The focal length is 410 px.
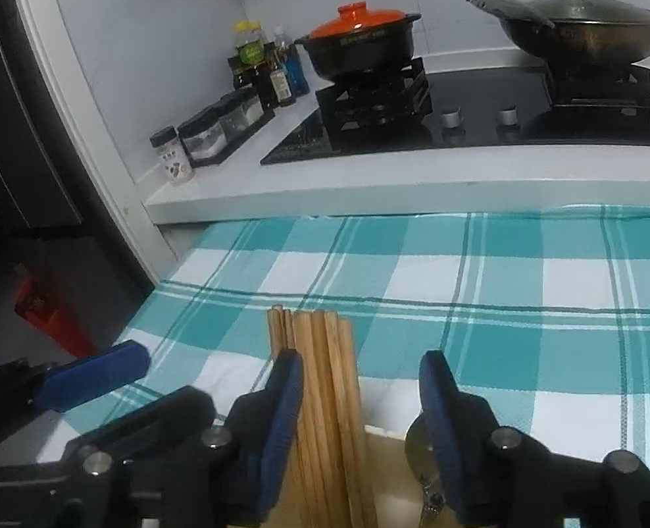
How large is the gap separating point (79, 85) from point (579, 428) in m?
0.845

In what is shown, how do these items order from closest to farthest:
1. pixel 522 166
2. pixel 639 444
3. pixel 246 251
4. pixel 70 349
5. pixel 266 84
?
1. pixel 639 444
2. pixel 522 166
3. pixel 246 251
4. pixel 266 84
5. pixel 70 349

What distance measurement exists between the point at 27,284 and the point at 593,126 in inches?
79.29

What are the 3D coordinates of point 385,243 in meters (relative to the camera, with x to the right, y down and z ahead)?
(0.075, -0.026, 0.502)

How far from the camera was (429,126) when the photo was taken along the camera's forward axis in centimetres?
60.7

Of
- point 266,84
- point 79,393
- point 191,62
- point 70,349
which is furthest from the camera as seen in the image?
point 70,349

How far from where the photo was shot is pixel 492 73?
0.758 m

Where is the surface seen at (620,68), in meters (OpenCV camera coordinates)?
(0.467, -0.314, 0.463)

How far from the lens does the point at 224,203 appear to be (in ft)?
2.148

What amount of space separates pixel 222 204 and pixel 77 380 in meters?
0.531

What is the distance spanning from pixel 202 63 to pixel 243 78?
118 mm

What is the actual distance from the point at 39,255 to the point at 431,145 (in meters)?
1.225

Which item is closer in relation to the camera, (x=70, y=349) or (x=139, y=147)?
(x=139, y=147)

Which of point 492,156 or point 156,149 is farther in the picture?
point 156,149

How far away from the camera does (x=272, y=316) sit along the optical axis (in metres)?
0.209

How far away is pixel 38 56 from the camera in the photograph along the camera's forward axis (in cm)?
50.1

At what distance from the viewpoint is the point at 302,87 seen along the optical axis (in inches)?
39.89

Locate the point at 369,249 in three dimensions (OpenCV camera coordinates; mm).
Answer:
(55, -18, 503)

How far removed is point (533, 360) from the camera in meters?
0.311

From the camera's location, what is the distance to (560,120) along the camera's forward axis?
1.666ft

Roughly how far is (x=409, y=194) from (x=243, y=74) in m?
0.647

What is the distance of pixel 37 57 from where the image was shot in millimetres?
502

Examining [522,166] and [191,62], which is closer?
[522,166]
